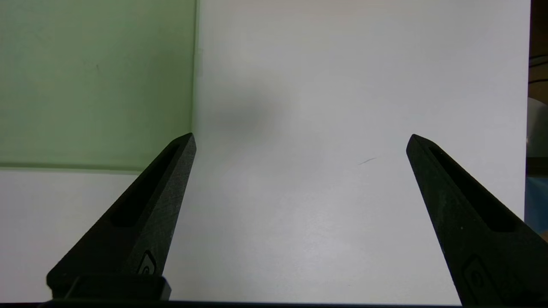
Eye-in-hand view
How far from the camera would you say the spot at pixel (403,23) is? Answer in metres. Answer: Its depth is about 0.332 metres.
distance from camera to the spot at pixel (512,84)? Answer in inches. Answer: Looks like 13.4 inches.
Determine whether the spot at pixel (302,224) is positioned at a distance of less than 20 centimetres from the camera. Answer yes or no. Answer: no
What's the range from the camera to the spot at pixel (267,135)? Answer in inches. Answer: Roughly 12.4 inches from the viewpoint.
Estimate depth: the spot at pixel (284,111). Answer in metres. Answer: Roughly 0.318 metres.
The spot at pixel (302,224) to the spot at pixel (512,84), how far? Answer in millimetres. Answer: About 312 millimetres.
